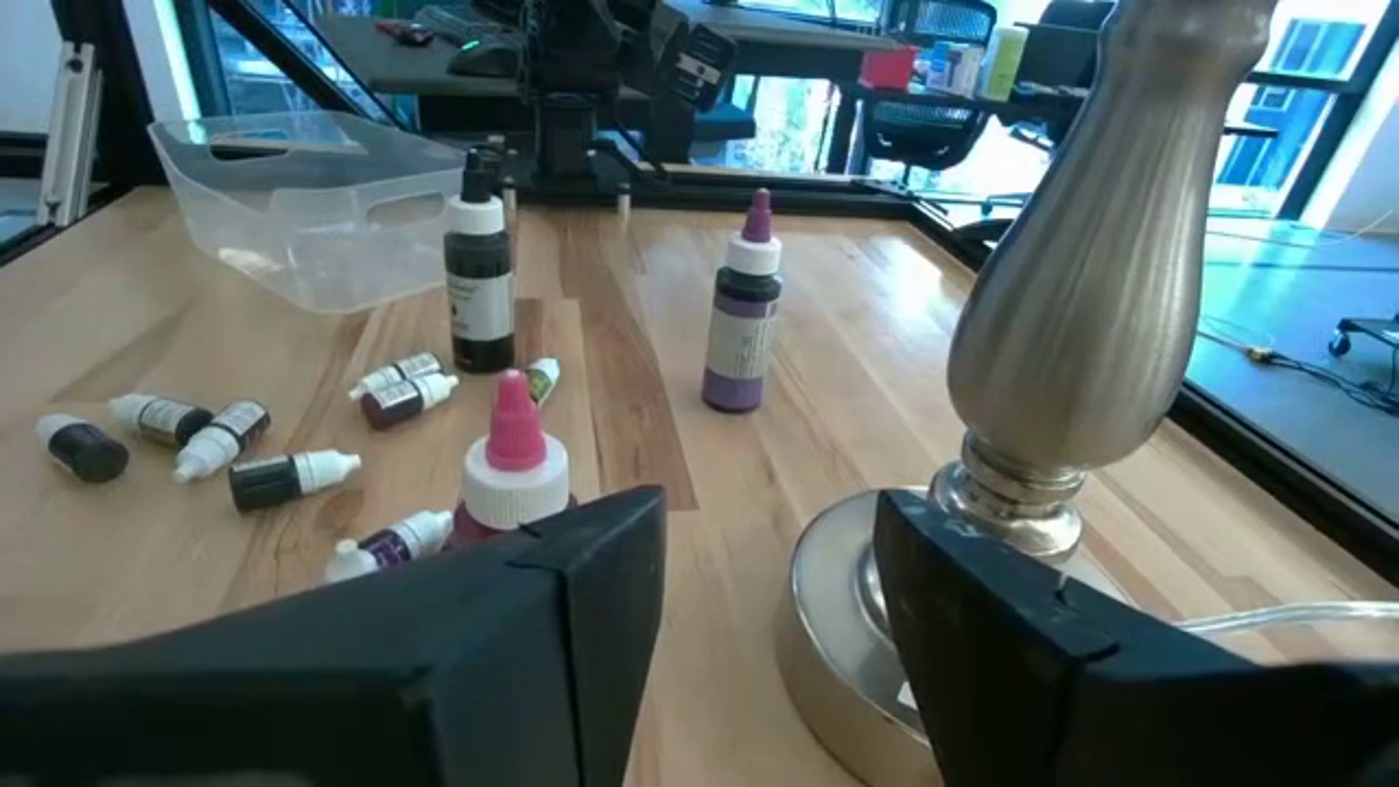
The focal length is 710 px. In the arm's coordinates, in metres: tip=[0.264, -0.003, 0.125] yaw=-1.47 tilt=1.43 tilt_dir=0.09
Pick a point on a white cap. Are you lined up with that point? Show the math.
White cap: pixel (210, 449)
Going straight down, the gripper lands: below the image
Gap right in the image ≈ -0.219 m
Gap up in the image ≈ 0.166 m
Image right, in the arm's axes = (cos(yaw), sin(yaw)) = (cos(-1.47), sin(-1.47)) = (0.101, -0.995)
Image up, in the arm's axes = (-sin(yaw), cos(yaw)) = (0.995, 0.101)
Move = gap right · image right + gap up · image up = -0.219 · (0.101, -0.995) + 0.166 · (0.995, 0.101) = (0.143, 0.235) m
Target = tip + move = (0.264, -0.003) + (0.143, 0.235) = (0.407, 0.232) m
Distance to move = √(0.143² + 0.235²) = 0.275 m
Lined up (within 0.02 m)? 0.275 ≥ 0.02, so no
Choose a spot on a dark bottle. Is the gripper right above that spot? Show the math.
Dark bottle: pixel (473, 241)
Going straight down, the gripper lands: below the image
Gap right in the image ≈ -0.133 m
Gap up in the image ≈ 0.270 m
Image right, in the arm's axes = (cos(yaw), sin(yaw)) = (cos(-1.47), sin(-1.47)) = (0.101, -0.995)
Image up, in the arm's axes = (-sin(yaw), cos(yaw)) = (0.995, 0.101)
Move = gap right · image right + gap up · image up = -0.133 · (0.101, -0.995) + 0.270 · (0.995, 0.101) = (0.255, 0.160) m
Target = tip + move = (0.264, -0.003) + (0.255, 0.160) = (0.519, 0.157) m
Distance to move = √(0.255² + 0.160²) = 0.301 m
Lined up (within 0.02 m)? 0.301 ≥ 0.02, so no
